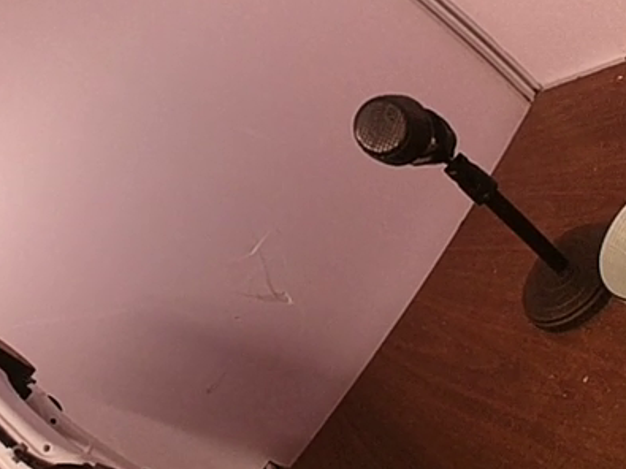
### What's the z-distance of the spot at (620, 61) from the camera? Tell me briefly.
Maybe 629 millimetres.

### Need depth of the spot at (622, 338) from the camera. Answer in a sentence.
The camera is 367 millimetres from the spot at (622, 338).

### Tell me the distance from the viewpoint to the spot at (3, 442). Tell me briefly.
Roughly 330 millimetres.

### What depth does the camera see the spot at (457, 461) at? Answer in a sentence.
It's roughly 438 millimetres from the lens.

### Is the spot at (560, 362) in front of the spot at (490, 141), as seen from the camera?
yes

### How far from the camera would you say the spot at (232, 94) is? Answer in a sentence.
The depth is 735 millimetres.

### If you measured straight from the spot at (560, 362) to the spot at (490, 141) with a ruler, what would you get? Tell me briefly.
Roughly 497 millimetres in a straight line.

